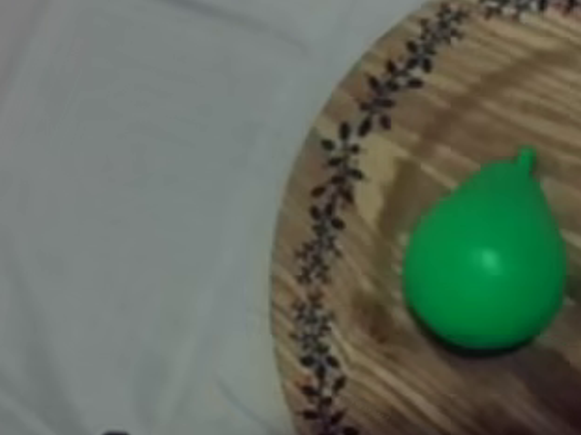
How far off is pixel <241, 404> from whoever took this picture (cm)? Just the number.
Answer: 38.6
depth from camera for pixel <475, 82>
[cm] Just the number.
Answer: 35.2
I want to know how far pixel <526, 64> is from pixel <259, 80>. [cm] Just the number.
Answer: 15.5
